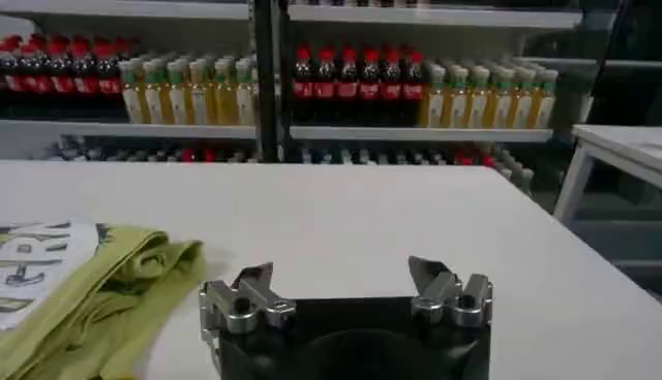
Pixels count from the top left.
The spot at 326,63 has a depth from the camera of 109cm.
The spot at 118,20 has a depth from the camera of 126cm.
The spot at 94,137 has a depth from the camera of 132cm.
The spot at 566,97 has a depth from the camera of 110cm.
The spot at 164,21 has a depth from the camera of 127cm.
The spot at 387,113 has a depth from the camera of 115cm.
